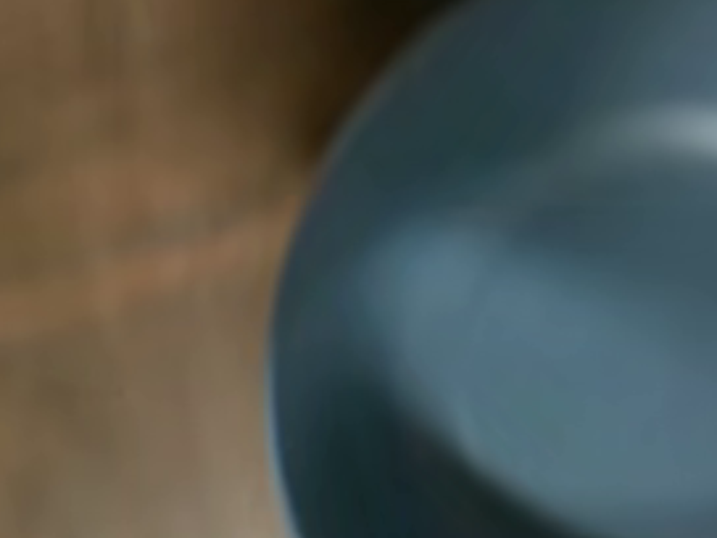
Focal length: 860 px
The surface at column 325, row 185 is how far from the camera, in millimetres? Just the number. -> 157
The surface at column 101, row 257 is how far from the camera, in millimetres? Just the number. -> 225
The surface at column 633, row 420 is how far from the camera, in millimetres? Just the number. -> 215
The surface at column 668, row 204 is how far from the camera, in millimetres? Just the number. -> 218
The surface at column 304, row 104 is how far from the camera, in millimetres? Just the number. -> 226
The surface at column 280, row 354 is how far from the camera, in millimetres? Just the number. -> 159
